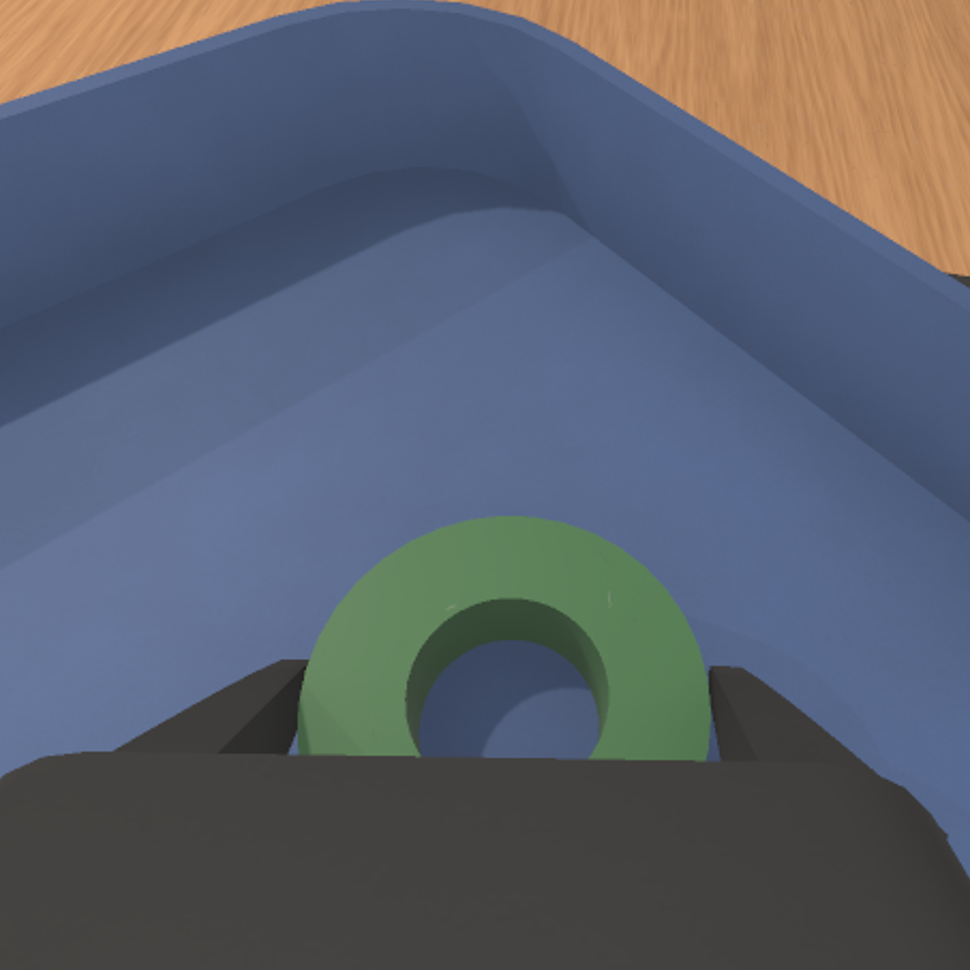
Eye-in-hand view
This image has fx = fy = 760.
Aligning the claw with the tray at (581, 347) in the tool frame takes twelve millimetres to the right and forty-two millimetres up.
Aligning the claw with the roll of tape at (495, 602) in the tool frame takes three millimetres to the left and eleven millimetres up.
Aligning the claw with the spot at (493, 493) in the tool frame takes seven millimetres to the left and seventeen millimetres up.
Aligning the claw with the spot at (831, 508) in the tool frame takes sixty-six millimetres to the right and thirteen millimetres up.
